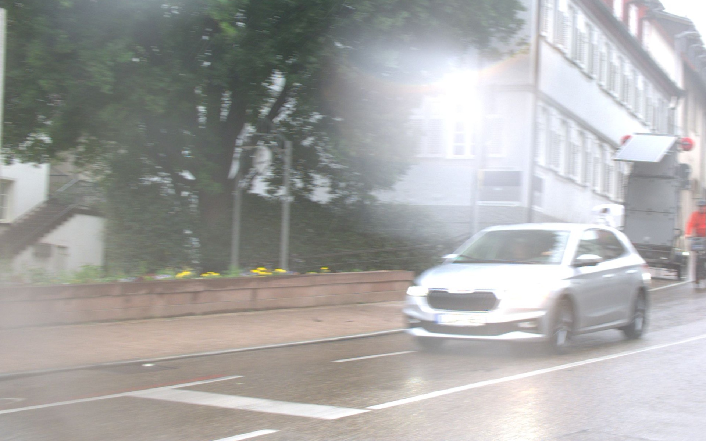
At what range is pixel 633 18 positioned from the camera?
40356 mm

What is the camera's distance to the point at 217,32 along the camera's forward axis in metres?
22.3

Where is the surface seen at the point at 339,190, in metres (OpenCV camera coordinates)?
(-0.27, -0.61, 30.16)

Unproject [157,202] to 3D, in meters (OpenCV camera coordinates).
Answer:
(-3.45, -0.23, 22.51)

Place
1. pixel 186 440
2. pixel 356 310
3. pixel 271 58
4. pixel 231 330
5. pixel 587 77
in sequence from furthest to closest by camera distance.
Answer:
pixel 587 77
pixel 271 58
pixel 356 310
pixel 231 330
pixel 186 440

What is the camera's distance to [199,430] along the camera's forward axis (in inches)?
342

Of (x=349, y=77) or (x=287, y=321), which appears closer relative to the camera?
(x=287, y=321)

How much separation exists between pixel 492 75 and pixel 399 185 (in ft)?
11.9

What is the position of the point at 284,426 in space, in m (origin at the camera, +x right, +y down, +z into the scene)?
(-0.46, 1.46, 8.80)

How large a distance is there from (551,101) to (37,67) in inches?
502

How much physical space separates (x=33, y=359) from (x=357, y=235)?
12514 mm

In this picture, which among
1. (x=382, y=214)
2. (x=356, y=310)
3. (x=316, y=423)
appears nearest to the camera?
(x=316, y=423)

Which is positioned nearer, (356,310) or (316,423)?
(316,423)

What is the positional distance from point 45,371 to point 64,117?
1068 cm

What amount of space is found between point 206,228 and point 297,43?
13.6 feet

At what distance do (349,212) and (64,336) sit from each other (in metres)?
10.9

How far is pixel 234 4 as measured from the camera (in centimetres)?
1874

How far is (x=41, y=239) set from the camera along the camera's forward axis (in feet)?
125

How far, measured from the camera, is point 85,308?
1530 centimetres

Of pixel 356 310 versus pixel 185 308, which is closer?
pixel 185 308

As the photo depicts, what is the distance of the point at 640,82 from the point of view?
38390 mm

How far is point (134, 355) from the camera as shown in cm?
1271

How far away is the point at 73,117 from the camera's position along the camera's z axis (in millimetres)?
21404
